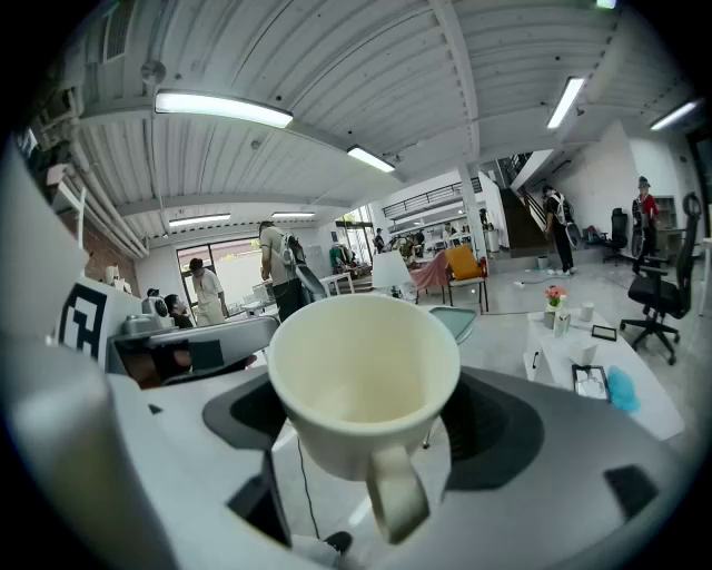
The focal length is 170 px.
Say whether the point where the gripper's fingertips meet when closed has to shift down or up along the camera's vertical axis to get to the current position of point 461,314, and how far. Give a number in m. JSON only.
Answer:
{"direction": "down", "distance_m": 0.093}

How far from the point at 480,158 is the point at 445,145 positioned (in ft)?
3.25

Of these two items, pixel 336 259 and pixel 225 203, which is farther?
pixel 336 259

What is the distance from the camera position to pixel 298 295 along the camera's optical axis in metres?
1.90

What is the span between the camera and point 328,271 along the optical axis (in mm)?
5500

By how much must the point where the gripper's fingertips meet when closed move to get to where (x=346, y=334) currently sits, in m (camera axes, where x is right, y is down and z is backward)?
(-0.002, -0.019, -0.003)

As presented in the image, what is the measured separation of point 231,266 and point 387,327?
18.029 feet

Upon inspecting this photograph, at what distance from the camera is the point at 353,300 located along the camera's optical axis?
0.365 ft

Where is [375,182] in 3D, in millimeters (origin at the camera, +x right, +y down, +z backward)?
(370, -2559, -3848)

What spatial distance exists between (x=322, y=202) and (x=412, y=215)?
7.888 feet

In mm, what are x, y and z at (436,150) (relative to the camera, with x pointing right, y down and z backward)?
(1590, -2790, -2816)

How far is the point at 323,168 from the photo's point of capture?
2.82 metres

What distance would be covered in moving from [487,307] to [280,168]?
3.83 meters

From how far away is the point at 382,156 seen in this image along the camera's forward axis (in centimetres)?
277.7

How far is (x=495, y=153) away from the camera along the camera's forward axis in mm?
2499

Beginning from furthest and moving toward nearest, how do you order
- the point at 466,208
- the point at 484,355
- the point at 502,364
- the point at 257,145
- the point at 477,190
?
the point at 477,190 → the point at 466,208 → the point at 257,145 → the point at 484,355 → the point at 502,364

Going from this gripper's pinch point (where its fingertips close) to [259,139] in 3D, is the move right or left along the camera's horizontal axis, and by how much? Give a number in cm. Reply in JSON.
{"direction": "left", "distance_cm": 130.7}

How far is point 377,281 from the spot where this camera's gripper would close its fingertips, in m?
0.76

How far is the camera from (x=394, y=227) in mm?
4401

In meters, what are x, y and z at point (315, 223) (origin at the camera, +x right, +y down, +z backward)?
(-1.501, -2.017, -5.312)

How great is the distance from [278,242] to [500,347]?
249.6cm

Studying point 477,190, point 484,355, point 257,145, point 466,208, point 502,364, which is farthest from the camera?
point 477,190

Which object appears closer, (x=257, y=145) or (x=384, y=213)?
(x=257, y=145)

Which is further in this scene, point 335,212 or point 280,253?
point 335,212

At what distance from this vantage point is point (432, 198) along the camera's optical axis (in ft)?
14.57

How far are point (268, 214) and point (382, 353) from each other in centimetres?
522.1

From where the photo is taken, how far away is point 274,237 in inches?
70.85
